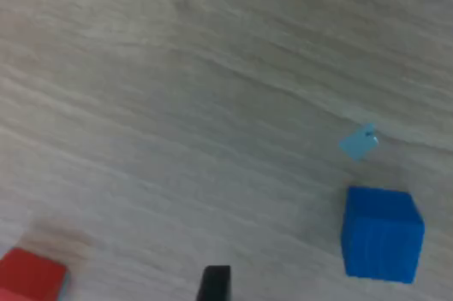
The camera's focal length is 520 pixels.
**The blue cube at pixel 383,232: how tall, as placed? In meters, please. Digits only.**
0.026

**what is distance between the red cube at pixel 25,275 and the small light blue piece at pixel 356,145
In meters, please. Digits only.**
0.147

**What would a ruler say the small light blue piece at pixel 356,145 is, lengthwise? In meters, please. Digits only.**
0.013

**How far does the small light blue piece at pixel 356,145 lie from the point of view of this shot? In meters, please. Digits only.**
0.209

